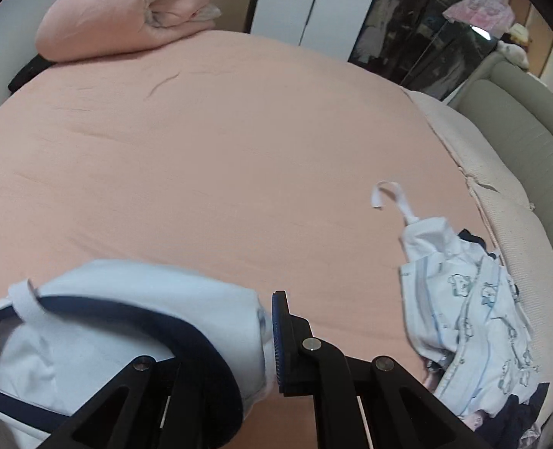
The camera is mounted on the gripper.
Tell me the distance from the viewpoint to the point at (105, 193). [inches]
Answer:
7.2 inches.
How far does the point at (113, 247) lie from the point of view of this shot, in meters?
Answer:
0.157 meters.
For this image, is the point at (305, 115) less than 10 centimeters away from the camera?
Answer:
No.
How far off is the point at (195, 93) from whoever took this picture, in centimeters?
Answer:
33.1 centimeters.
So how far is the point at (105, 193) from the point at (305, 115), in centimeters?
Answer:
31.0 centimeters.
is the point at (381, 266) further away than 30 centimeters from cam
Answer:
No.
